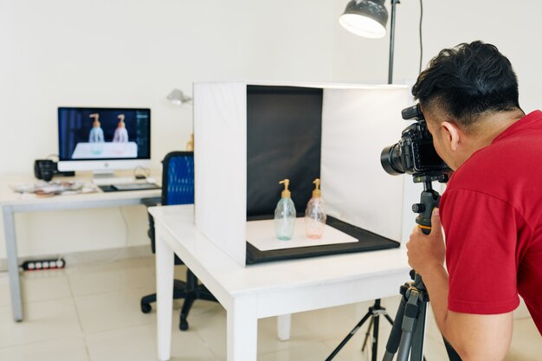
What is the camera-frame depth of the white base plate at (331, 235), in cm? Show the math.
Edges: (247, 241), (349, 234)
Actual span across the line of sight ≈ 36.8 cm
Span in the image = √((349 - 247)² + (241 - 234)²) = 102 px
Focal length ≈ 500 px
Distance from the camera = focal length × actual span / span in the image = 500 × 36.8 / 102 = 180.4 cm
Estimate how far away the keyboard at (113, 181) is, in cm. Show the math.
Edges: (92, 182), (134, 179)
Actual span across the line of sight ≈ 28.4 cm
Span in the image = √((134 - 92)² + (182 - 179)²) = 42 px
Distance from the camera = focal length × actual span / span in the image = 500 × 28.4 / 42 = 338.1 cm
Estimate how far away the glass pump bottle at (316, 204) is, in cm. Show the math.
Edges: (315, 179), (315, 239)
Actual span across the line of sight ≈ 22.8 cm
Span in the image = 239 - 179 = 60 px
Distance from the camera = focal length × actual span / span in the image = 500 × 22.8 / 60 = 190.0 cm
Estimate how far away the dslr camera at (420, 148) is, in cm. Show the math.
Edges: (416, 104), (415, 183)
Actual span across the line of sight ≈ 19.2 cm
Span in the image = √((416 - 415)² + (183 - 104)²) = 79 px
Distance from the camera = focal length × actual span / span in the image = 500 × 19.2 / 79 = 121.5 cm
